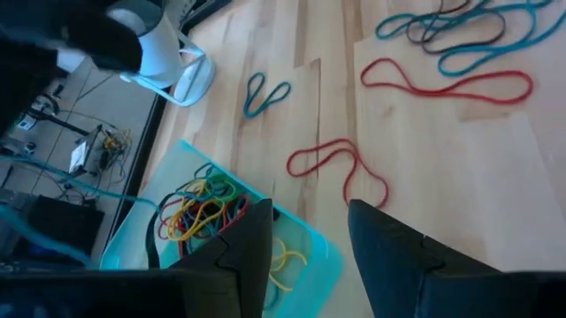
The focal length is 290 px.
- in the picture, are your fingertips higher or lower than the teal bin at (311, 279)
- higher
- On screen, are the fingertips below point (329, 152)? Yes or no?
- yes
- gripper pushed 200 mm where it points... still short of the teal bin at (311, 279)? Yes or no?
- no
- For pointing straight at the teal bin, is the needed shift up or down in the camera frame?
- down
